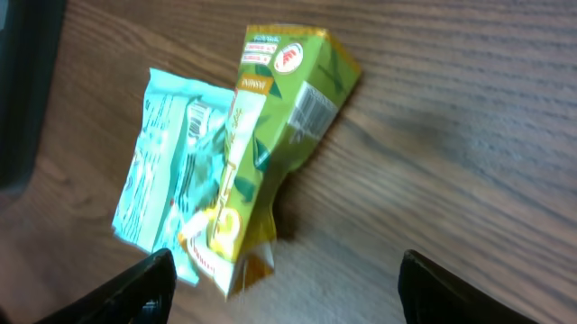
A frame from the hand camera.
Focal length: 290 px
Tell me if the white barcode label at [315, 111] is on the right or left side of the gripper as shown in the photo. right
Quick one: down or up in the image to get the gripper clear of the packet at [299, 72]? down
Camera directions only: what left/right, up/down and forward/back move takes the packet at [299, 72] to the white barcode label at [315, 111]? 0.3 in right; 0.6 in down; 0.4 in forward
